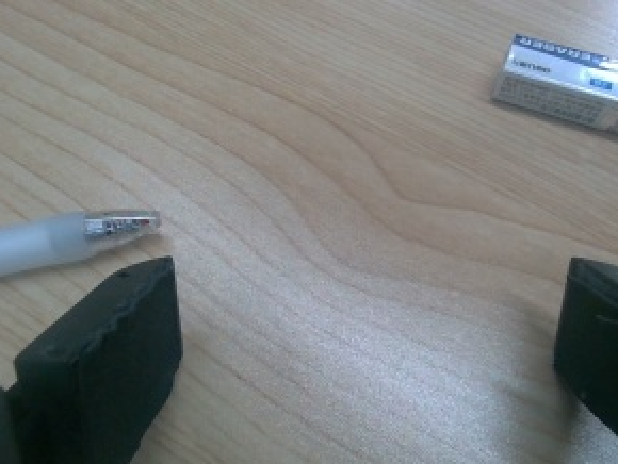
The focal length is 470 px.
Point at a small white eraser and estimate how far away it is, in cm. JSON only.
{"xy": [582, 88], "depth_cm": 12.5}
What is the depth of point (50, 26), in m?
0.155
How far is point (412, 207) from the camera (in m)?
0.120
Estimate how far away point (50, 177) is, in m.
0.125
